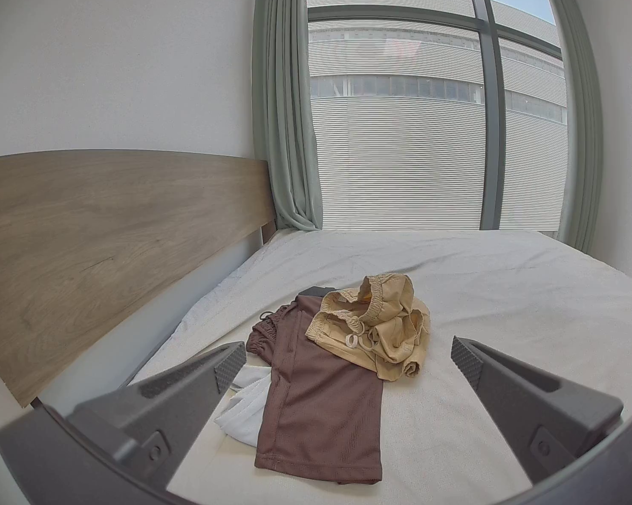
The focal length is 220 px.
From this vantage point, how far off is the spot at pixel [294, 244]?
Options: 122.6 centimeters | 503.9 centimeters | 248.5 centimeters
122.6 centimeters
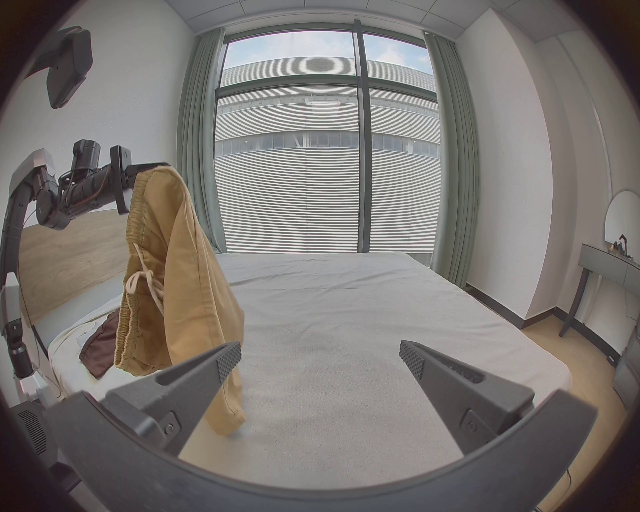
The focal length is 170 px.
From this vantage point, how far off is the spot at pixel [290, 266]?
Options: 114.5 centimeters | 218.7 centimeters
114.5 centimeters
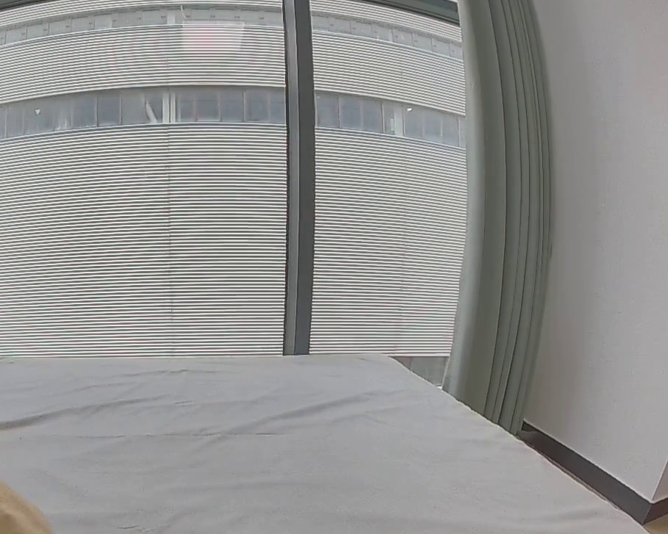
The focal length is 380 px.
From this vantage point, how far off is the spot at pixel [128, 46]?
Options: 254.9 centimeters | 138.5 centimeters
138.5 centimeters
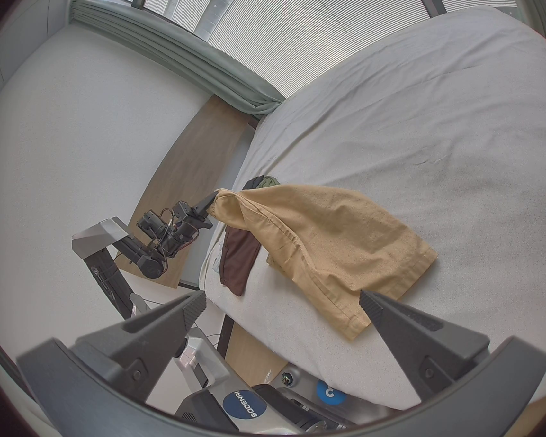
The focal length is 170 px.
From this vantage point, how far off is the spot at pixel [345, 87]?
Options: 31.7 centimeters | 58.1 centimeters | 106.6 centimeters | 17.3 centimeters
58.1 centimeters
